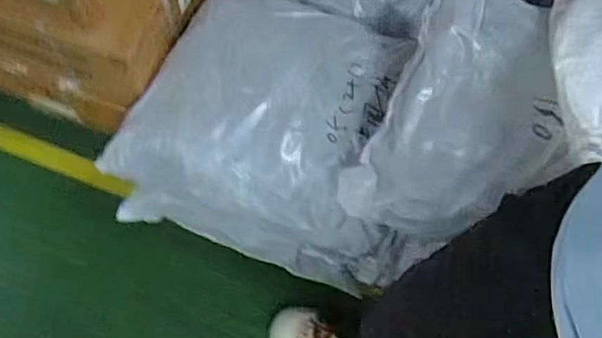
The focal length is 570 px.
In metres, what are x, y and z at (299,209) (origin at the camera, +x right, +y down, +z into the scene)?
(-0.002, 0.060, 0.854)

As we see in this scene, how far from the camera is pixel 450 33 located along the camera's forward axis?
79.6 cm

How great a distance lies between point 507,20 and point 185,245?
73.4 centimetres

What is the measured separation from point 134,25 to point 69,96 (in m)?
0.24

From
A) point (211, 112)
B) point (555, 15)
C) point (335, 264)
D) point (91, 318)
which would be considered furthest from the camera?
point (91, 318)

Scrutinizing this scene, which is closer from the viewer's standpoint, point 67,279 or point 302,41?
point 302,41

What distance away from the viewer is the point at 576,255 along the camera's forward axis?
1.447 ft

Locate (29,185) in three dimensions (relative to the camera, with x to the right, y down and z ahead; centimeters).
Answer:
(-58.0, 3.5, 118.5)

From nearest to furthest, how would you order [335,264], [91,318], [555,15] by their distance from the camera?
[555,15]
[335,264]
[91,318]

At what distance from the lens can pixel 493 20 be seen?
807 mm

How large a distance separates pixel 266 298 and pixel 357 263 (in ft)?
0.86

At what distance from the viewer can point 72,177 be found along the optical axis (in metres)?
1.21

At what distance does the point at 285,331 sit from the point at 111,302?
35.0 cm

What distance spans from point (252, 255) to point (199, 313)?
21.3cm

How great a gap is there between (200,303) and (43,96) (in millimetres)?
502

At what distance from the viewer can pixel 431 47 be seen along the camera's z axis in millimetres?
783

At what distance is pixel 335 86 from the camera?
88.0 cm

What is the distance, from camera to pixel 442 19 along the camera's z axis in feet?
2.64

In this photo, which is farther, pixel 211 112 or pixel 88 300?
pixel 88 300

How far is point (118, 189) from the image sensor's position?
4.001 feet

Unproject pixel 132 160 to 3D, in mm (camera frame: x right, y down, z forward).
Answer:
(-258, -14, 855)

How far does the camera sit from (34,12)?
2.573 feet

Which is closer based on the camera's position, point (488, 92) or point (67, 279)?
point (488, 92)
